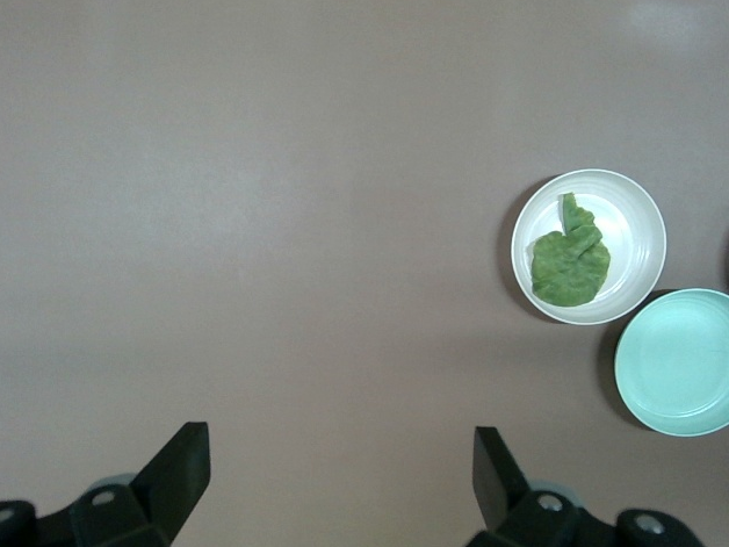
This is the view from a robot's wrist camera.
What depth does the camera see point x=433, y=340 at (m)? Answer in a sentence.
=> Point x=433, y=340 appears at a camera distance of 0.601 m.
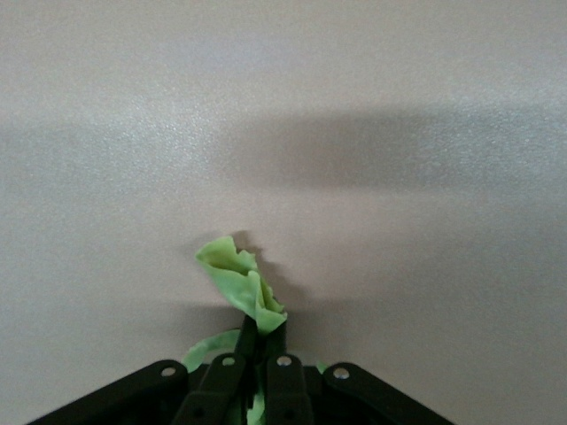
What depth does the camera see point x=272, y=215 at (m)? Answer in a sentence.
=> Point x=272, y=215 appears at a camera distance of 0.148 m.
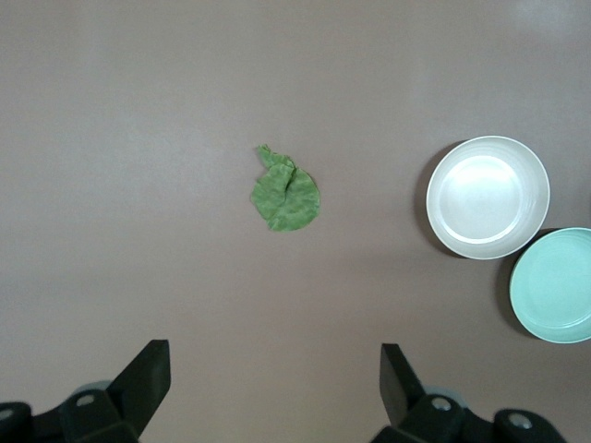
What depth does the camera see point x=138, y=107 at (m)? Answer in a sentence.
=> Point x=138, y=107 appears at a camera distance of 0.572 m.
